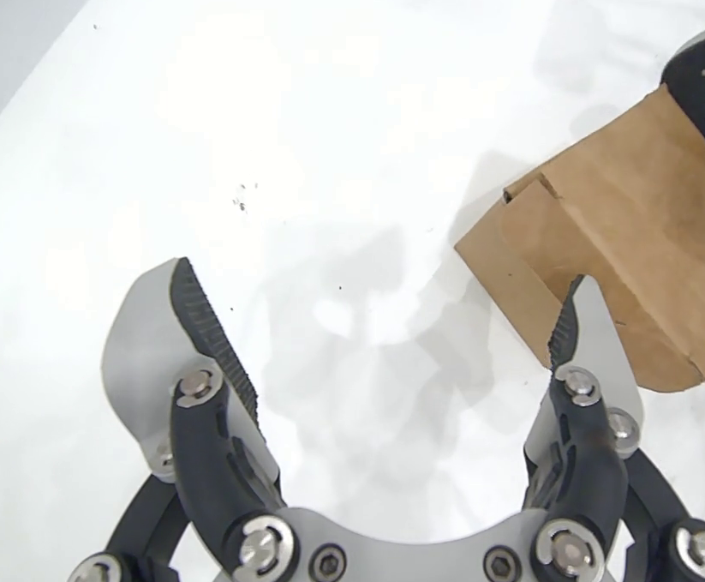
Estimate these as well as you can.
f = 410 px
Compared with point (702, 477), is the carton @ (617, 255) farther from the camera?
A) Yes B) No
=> B
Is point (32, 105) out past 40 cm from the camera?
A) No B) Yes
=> A
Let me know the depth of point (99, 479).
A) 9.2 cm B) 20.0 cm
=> B
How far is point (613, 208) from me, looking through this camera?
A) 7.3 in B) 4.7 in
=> B
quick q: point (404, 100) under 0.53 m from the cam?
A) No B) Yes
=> B
